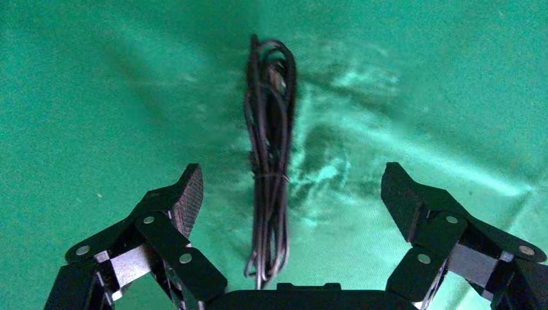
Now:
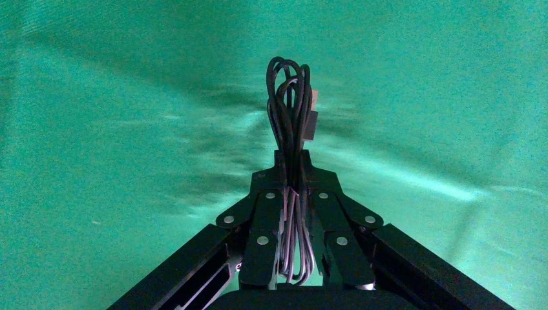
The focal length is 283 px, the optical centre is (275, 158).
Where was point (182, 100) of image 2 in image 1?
[203, 59]
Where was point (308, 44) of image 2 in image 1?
[355, 1]
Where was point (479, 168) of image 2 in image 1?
[530, 161]
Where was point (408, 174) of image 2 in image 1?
[450, 162]
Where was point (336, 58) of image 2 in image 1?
[386, 20]
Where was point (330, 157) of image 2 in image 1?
[366, 137]
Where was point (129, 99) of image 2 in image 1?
[141, 55]
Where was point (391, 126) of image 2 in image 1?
[439, 107]
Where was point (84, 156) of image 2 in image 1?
[87, 119]
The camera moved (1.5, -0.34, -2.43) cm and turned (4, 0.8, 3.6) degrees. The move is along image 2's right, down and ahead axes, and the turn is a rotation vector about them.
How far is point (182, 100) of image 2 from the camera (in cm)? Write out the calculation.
Same point in image 1: (203, 59)
Lens distortion: small
Corrected for the turn = (203, 59) rotated by (-4, -0.8, -3.6) degrees = (195, 85)
Disparity in y = 85 - 100 = -15 px
Pixels from centre = 85 - 158 = -73 px
Depth = (focal length * move down - pixels from centre * move ahead) / disparity = (283 * (-0.34) - (-73) * (-2.43)) / (-15) = (-96.22 - 177.39) / (-15) = -273.61 / (-15) = 18.2 cm
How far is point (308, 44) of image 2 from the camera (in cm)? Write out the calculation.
Same point in image 1: (355, 1)
Lens distortion: small
Corrected for the turn = (355, 1) rotated by (-4, -0.8, -3.6) degrees = (339, 22)
Disparity in x = 339 - 308 = 31 px
Pixels from centre = 339 - 275 = 64 px
Depth = (focal length * move right - pixels from centre * move ahead) / disparity = (283 * 1.5 - 64 * (-2.43)) / 31 = (424.5 - (-155.52)) / 31 = 580.02 / 31 = 18.7 cm
